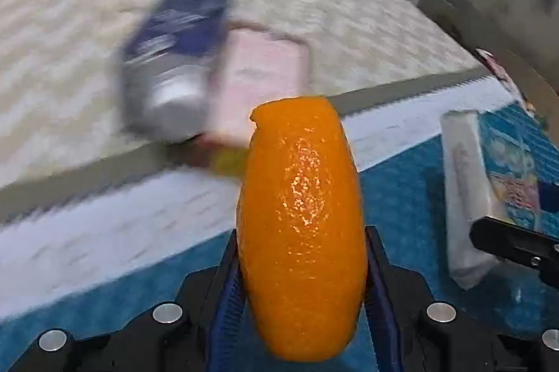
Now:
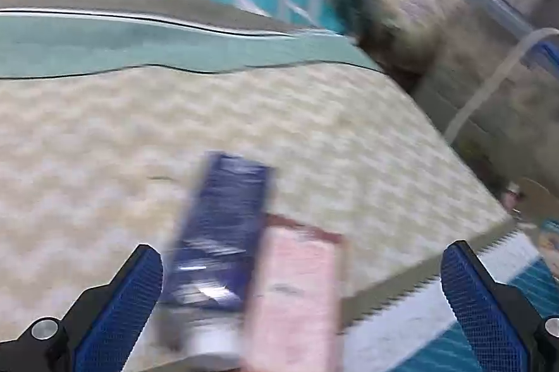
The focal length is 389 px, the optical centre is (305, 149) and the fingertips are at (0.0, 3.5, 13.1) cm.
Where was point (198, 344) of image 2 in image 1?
[159, 98]
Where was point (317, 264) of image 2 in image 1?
[283, 58]
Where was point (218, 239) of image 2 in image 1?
[181, 10]
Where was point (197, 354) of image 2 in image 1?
[157, 107]
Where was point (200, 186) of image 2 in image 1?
[165, 0]
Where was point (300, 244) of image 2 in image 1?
[265, 42]
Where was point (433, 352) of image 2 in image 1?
[413, 157]
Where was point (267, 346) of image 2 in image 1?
[234, 114]
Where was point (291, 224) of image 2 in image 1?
[256, 27]
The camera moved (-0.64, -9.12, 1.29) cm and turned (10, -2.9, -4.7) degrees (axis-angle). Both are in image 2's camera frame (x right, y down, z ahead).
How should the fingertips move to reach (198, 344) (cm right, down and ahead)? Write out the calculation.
Match in image 1: (159, 98)
Lens distortion: too large to triangulate
Depth by eye ≈ 15.0 cm
Right of the camera ≈ -4.7 cm
Down from the camera ≈ 8.5 cm
Offset = (right, down, depth) - fingertips = (-4.7, 8.5, 15.0) - (0.0, 3.5, 13.1) = (-4.7, 5.0, 1.9) cm
Would closing now pinch that exact spot? no
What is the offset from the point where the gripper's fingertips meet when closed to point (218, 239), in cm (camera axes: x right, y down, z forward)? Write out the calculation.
Match in image 1: (181, 10)
Lens distortion: too large to triangulate
Depth by eye ≈ 18.8 cm
Right of the camera ≈ -4.3 cm
Down from the camera ≈ 4.5 cm
Offset = (right, down, depth) - fingertips = (-4.3, 4.5, 18.8) - (0.0, 3.5, 13.1) = (-4.3, 1.0, 5.7) cm
Would closing now pinch that exact spot? no
